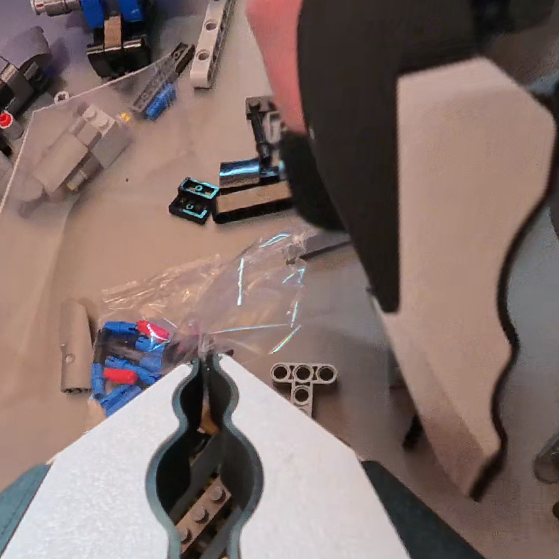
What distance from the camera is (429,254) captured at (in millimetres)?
107

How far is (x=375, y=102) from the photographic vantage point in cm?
9.8

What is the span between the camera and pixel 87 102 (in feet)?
0.804

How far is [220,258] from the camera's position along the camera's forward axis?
0.220 metres

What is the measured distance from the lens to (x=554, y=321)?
19.7 centimetres

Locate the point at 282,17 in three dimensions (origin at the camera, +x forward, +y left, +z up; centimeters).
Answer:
(11.9, 0.1, 4.8)

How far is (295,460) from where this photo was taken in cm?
9.1

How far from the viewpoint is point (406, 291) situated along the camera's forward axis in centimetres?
10.9

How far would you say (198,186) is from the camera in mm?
230

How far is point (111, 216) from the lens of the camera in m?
0.233

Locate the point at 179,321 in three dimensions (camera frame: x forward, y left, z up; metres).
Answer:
(0.207, 0.041, -0.018)

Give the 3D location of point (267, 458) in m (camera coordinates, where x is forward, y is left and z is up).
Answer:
(0.091, 0.002, -0.033)
